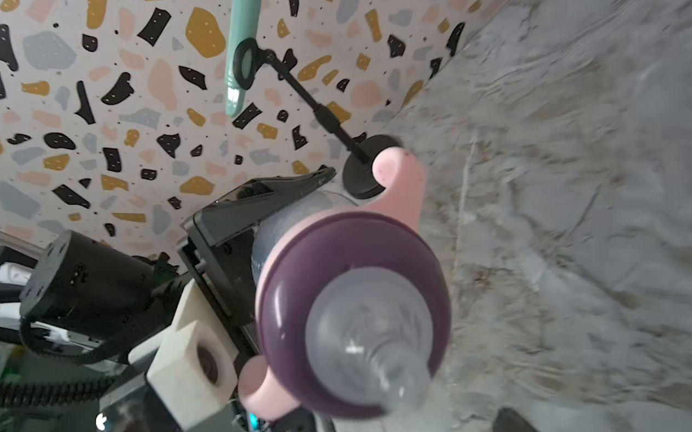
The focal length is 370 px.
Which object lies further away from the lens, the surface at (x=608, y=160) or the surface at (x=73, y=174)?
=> The surface at (x=73, y=174)
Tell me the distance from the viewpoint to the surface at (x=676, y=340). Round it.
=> 32 cm
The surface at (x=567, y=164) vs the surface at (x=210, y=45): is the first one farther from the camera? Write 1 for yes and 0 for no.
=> 0
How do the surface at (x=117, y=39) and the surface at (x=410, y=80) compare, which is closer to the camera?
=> The surface at (x=117, y=39)
